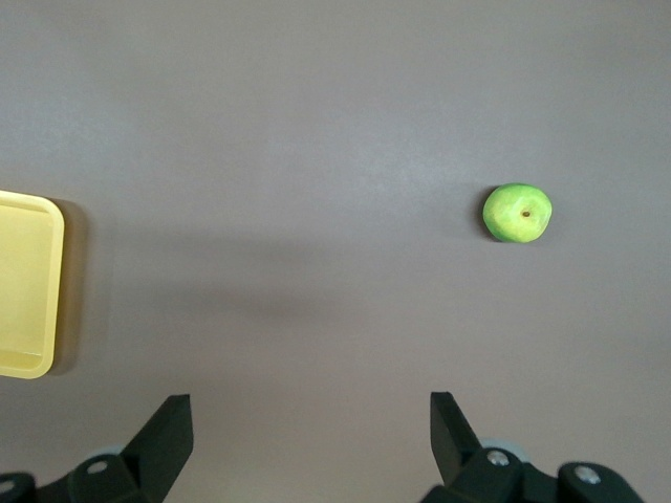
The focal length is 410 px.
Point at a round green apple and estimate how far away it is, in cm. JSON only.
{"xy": [518, 209], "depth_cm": 51.5}
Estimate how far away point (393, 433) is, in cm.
62.4
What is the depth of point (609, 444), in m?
0.625
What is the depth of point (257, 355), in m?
0.607
